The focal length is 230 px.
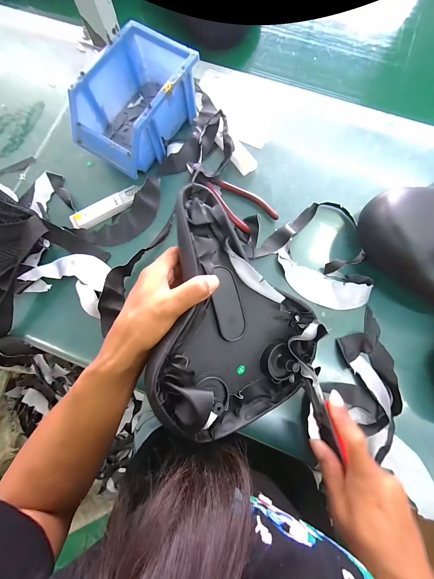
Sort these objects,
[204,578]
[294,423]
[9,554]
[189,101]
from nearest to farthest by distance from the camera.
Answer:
1. [204,578]
2. [9,554]
3. [294,423]
4. [189,101]

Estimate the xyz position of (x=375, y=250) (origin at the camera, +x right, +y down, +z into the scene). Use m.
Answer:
(0.206, -0.051, 0.297)

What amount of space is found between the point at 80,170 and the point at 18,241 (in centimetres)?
15.2

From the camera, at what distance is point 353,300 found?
30.9 cm

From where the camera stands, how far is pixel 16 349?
32.5cm

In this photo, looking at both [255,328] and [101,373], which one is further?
[255,328]

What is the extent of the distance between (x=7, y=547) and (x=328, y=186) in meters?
0.517

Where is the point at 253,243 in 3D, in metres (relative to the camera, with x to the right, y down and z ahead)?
(0.052, -0.065, 0.327)

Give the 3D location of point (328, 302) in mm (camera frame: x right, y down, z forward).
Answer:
(152, 18, 314)

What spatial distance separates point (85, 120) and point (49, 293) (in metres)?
0.258

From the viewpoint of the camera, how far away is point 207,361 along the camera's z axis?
0.227 m

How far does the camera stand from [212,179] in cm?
35.0

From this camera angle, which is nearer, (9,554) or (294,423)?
(9,554)

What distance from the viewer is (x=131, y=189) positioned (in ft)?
1.142

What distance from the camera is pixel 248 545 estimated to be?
0.472 ft

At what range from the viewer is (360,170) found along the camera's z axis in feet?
1.195

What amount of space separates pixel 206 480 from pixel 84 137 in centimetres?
44.1

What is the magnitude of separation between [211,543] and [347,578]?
92 millimetres

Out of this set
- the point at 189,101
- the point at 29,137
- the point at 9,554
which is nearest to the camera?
the point at 9,554

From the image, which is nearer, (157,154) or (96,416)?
(96,416)

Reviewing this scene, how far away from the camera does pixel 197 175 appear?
1.133 feet

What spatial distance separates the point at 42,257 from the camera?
13.06 inches

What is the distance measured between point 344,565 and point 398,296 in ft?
0.925
